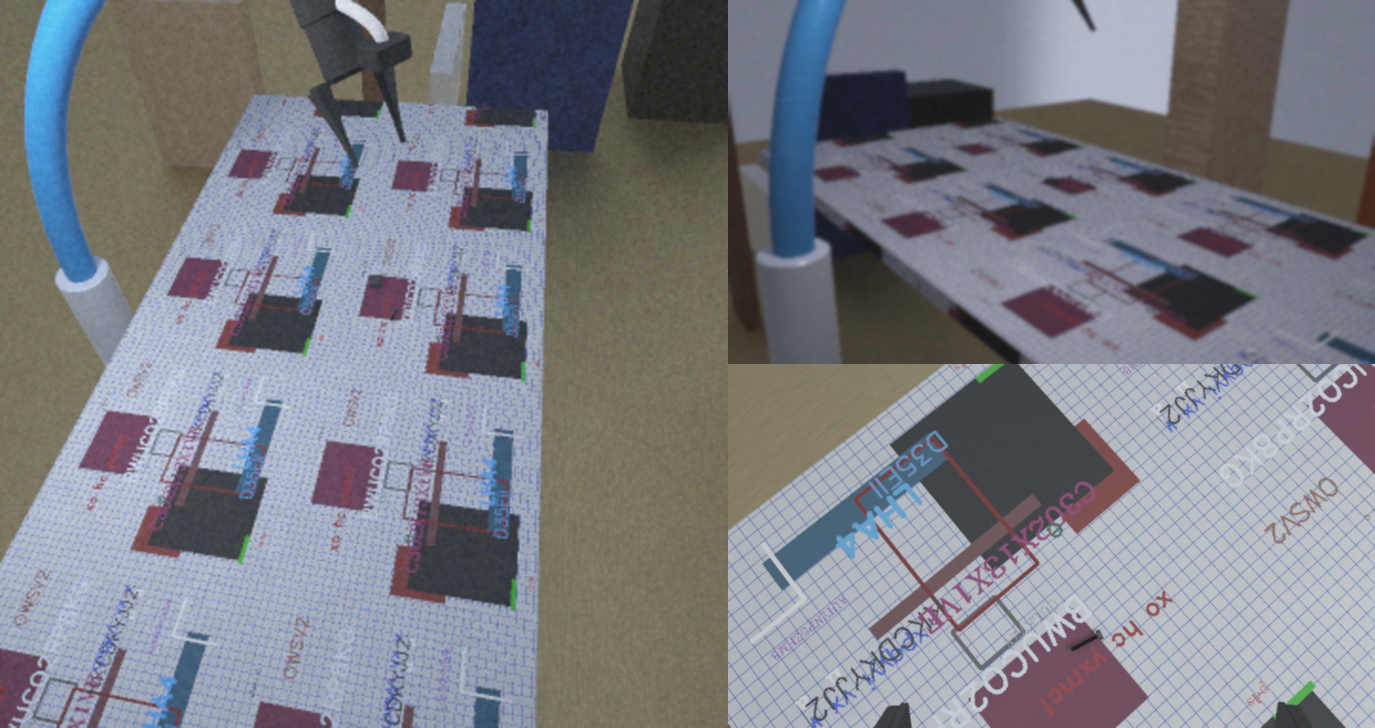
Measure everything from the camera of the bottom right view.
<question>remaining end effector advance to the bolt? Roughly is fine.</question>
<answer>around 25 cm</answer>
